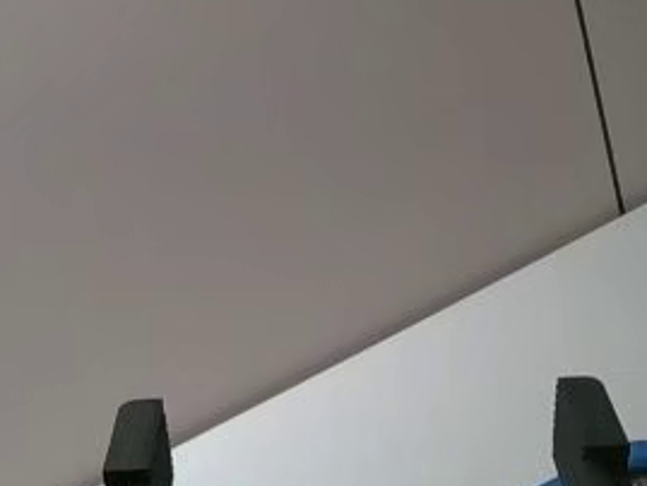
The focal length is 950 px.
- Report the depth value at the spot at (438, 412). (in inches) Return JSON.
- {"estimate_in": 22}
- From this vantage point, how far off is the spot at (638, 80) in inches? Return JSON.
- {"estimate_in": 26}
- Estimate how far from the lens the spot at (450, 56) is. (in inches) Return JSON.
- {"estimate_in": 23}
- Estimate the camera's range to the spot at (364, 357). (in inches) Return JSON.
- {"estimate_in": 24}
